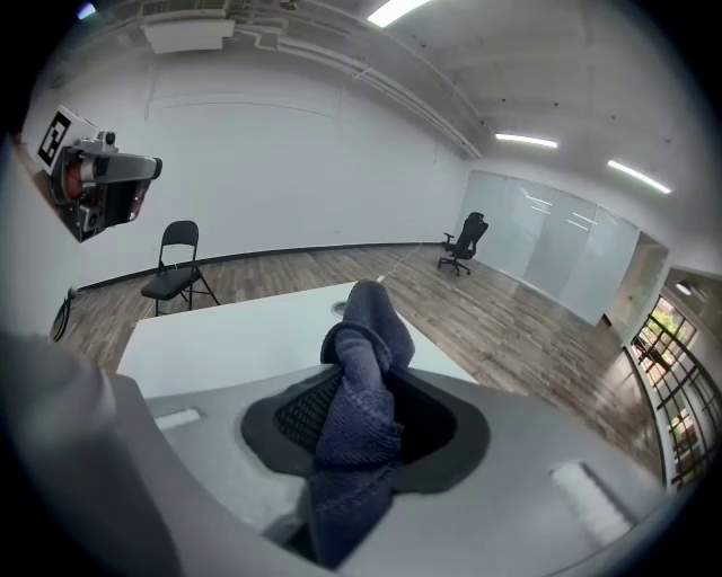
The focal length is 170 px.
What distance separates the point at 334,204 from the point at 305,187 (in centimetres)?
52.4

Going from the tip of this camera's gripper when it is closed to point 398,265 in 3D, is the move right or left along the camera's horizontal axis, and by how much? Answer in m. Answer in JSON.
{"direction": "right", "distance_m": 0.519}

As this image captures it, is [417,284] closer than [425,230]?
Yes

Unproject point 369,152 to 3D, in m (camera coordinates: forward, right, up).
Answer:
(2.313, 0.038, 2.201)

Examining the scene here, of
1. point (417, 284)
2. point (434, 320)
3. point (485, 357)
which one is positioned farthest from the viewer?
point (417, 284)

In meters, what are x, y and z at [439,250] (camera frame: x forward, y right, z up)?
(3.847, 1.733, 0.916)

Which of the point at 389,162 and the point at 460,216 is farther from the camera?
the point at 460,216

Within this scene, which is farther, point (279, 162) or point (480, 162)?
point (480, 162)

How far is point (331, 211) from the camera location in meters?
2.54

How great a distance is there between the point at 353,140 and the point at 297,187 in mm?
1143

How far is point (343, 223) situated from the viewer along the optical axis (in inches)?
108.02

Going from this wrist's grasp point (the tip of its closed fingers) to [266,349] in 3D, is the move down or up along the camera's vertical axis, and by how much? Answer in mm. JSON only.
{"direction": "down", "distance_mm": 49}

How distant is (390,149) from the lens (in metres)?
2.43

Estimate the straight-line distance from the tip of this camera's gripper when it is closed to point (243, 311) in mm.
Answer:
328

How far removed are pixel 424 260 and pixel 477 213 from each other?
48.44 inches

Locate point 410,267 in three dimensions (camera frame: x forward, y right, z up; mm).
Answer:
(2683, 693, 343)

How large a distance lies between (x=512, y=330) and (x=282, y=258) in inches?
123.87

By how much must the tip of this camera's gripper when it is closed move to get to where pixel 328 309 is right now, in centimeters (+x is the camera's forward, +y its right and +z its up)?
(26.6, -7.8, 0.7)

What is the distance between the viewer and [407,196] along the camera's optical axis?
308.2cm

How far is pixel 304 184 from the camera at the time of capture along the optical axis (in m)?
2.13

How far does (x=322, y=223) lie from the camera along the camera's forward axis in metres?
2.56

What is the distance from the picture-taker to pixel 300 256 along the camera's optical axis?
2507 mm

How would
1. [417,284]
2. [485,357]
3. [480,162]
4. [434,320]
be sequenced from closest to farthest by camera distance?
[485,357] < [434,320] < [417,284] < [480,162]

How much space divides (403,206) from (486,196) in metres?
2.19

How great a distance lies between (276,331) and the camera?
0.29 m

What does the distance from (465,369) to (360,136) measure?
10.635ft

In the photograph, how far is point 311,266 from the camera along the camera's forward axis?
2246 mm
